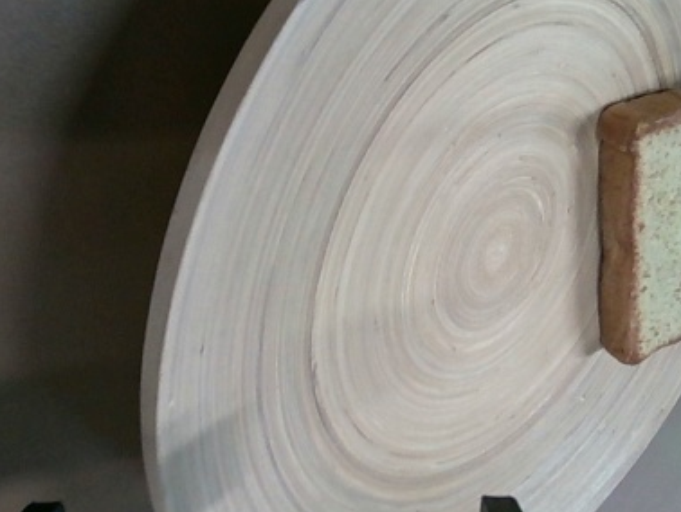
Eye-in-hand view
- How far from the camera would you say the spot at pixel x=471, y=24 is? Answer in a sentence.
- It's about 20 centimetres away.
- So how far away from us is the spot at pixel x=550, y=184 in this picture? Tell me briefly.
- 26 centimetres, roughly.
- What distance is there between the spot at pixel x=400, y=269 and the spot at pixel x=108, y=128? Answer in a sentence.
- It's about 10 centimetres.
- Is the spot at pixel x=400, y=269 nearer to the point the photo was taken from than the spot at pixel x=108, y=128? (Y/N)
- N
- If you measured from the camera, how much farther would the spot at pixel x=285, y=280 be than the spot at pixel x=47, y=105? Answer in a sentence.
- I'd say 3 centimetres.
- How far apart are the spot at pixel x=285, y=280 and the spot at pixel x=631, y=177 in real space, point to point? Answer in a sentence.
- My estimate is 15 centimetres.
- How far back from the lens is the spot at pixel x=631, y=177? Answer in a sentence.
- The depth is 26 centimetres.
